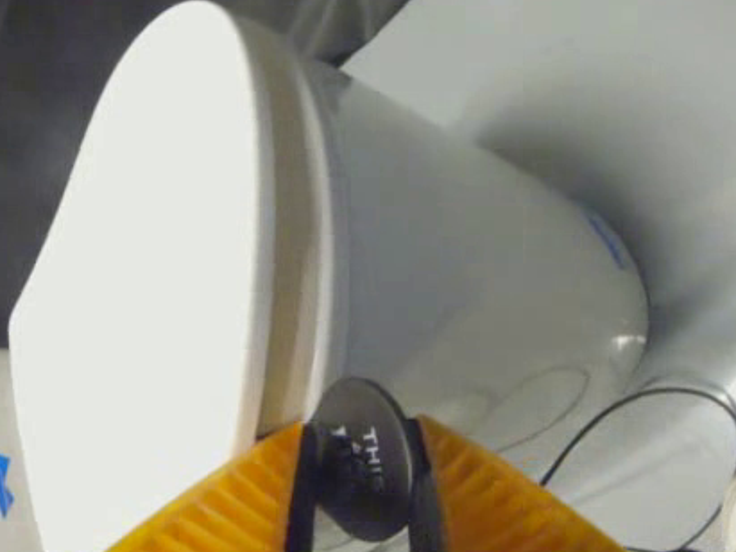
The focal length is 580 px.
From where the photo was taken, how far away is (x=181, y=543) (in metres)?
0.089

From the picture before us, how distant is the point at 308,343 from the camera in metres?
0.162

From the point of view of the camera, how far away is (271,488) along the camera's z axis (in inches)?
4.50

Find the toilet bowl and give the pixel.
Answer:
(461,264)

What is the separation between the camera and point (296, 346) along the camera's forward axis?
16.2 centimetres

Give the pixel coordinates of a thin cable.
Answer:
(647, 423)

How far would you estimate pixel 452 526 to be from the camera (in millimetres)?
95

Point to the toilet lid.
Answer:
[147, 264]

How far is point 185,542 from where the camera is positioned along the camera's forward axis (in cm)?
9.0
